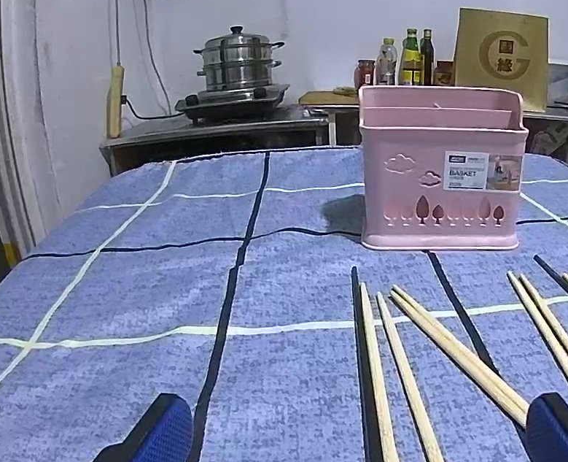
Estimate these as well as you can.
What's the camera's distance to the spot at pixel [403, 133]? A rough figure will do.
Approx. 354 millimeters
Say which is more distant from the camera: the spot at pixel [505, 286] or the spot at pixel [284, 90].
The spot at pixel [284, 90]
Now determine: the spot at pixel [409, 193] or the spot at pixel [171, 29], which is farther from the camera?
The spot at pixel [171, 29]
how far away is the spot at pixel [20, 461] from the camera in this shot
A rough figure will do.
Approx. 190 millimeters
